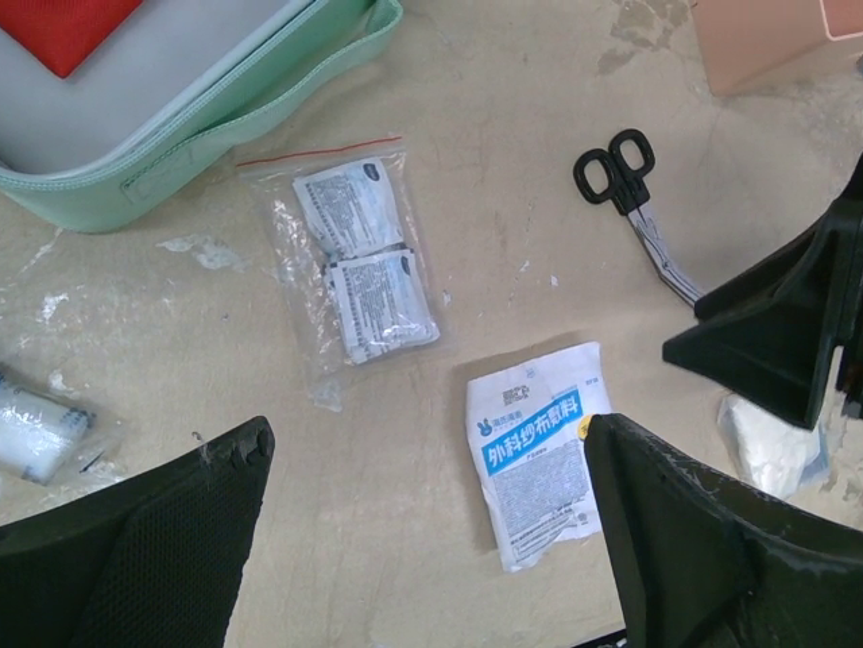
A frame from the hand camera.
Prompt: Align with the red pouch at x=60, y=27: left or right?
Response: left

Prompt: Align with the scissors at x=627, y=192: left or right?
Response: right

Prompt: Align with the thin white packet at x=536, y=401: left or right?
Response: right

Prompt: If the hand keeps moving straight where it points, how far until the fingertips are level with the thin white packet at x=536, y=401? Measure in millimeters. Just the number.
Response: 114

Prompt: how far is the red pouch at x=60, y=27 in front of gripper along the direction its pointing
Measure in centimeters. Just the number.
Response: 17.9

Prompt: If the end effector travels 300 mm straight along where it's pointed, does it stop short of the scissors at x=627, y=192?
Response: No

